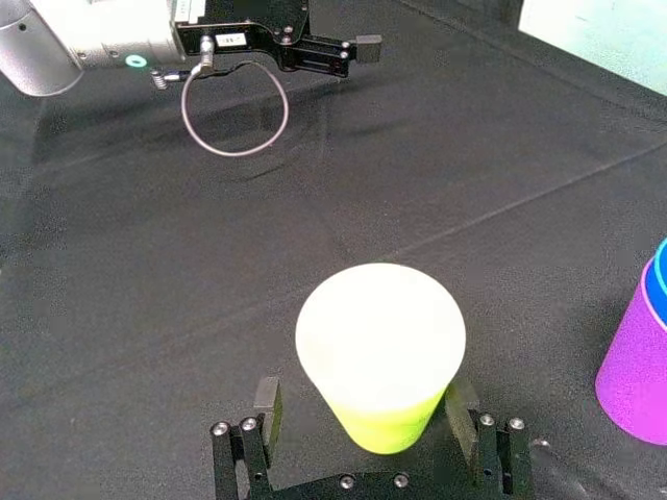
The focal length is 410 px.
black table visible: Yes.
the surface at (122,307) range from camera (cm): 28.4
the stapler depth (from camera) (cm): Not in the image.
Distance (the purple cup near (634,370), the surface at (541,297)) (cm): 8.7
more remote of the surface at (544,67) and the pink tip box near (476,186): Not found.
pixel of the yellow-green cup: (381,355)
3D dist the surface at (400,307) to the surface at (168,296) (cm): 19.0
